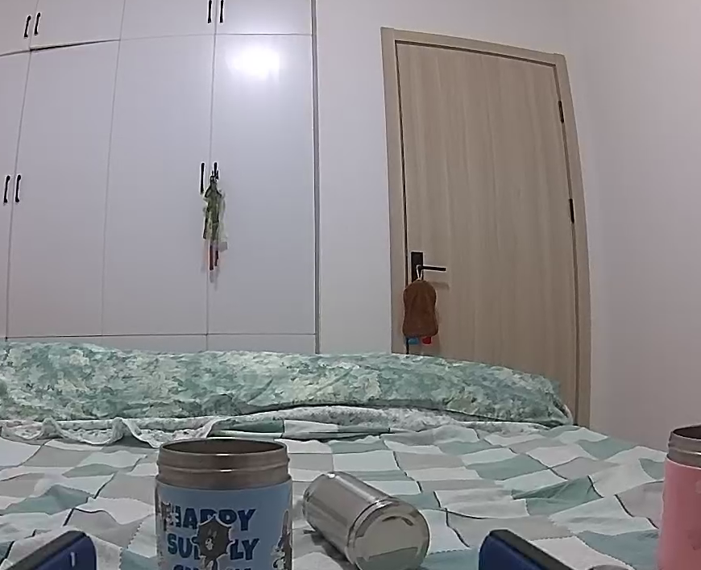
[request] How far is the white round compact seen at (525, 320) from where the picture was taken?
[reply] I don't see any white round compact in this image.
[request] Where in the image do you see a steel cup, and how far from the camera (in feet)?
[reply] (370, 526), 1.4 feet
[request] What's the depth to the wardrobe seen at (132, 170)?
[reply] Approx. 7.9 feet.
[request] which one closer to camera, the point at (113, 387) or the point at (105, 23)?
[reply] The point at (113, 387).
